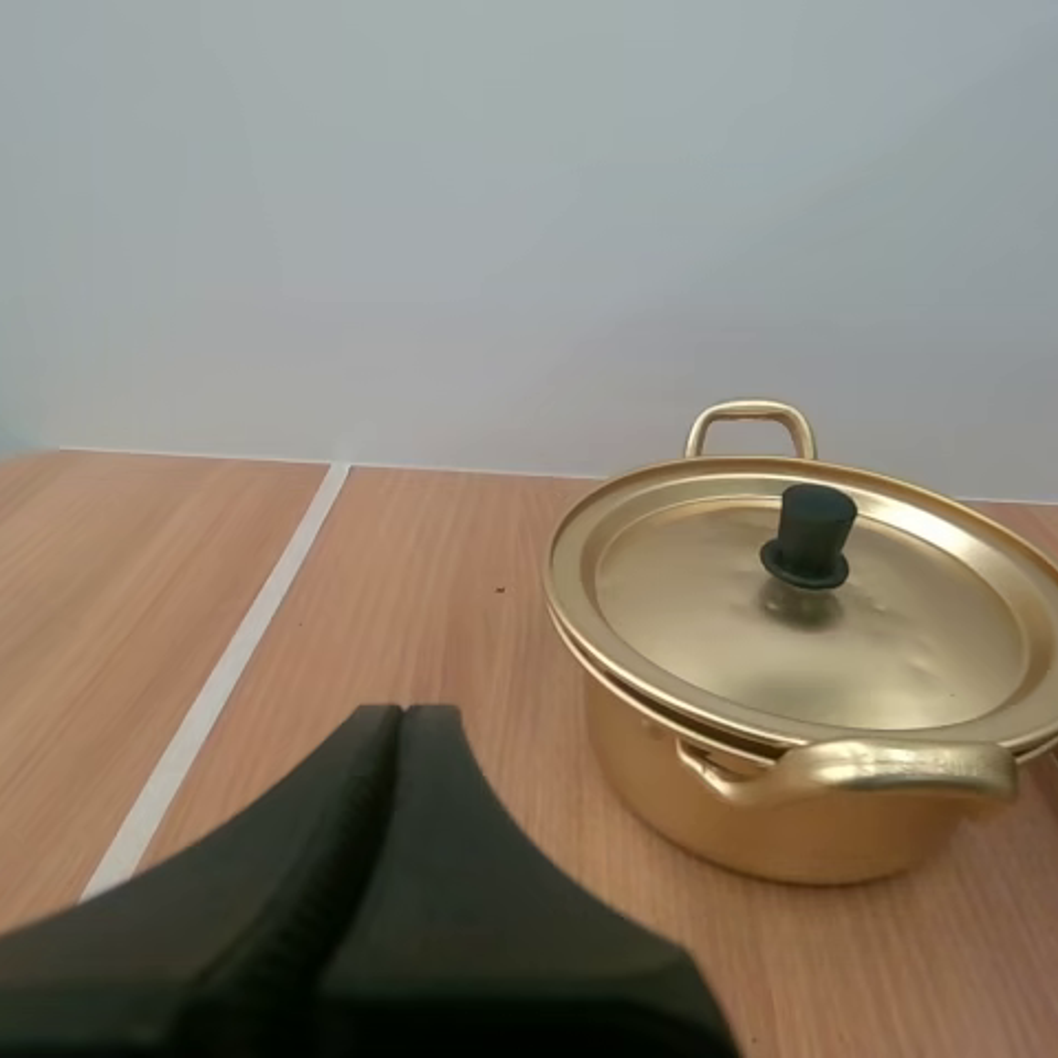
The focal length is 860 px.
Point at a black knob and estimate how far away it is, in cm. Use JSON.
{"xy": [803, 556], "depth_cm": 26.7}
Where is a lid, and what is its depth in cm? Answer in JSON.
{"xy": [799, 600], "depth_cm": 26.2}
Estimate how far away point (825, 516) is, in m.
0.26
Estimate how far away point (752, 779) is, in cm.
21.7
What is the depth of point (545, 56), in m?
0.39
